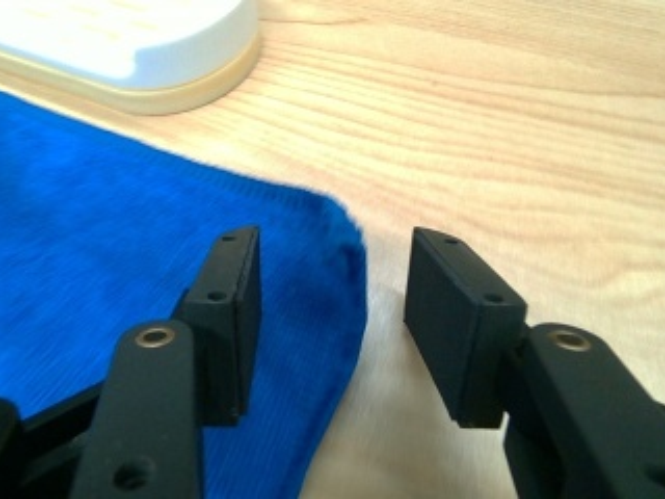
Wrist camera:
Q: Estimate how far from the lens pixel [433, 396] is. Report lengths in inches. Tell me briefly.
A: 4.2 in, roughly.
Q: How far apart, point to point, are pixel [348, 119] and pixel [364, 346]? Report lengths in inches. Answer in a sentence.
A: I'd say 2.9 in.
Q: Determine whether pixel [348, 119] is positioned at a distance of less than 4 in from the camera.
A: No.
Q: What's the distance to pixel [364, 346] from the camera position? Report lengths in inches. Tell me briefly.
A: 4.4 in.
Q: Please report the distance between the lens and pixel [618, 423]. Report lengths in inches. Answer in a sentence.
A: Its depth is about 2.2 in.
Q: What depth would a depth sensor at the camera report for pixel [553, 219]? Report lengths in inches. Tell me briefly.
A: Around 5.0 in.
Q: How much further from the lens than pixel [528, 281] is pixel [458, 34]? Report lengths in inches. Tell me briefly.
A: 1.9 in.
